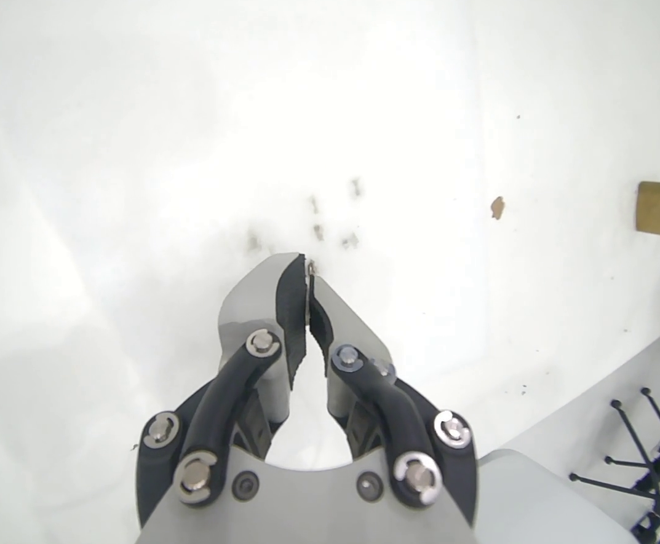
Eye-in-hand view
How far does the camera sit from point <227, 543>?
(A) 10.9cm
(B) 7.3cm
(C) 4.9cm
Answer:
(C) 4.9cm
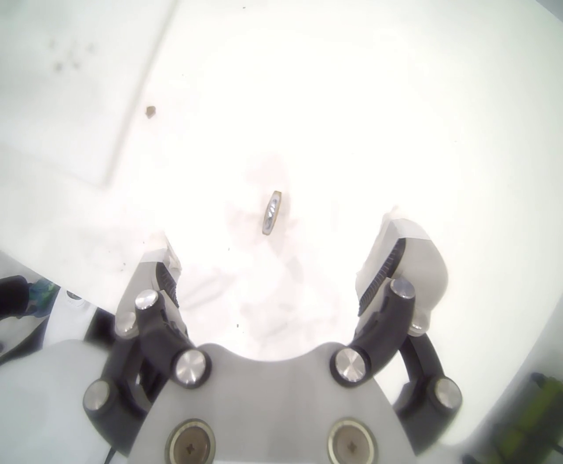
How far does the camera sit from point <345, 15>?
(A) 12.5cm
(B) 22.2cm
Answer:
(B) 22.2cm
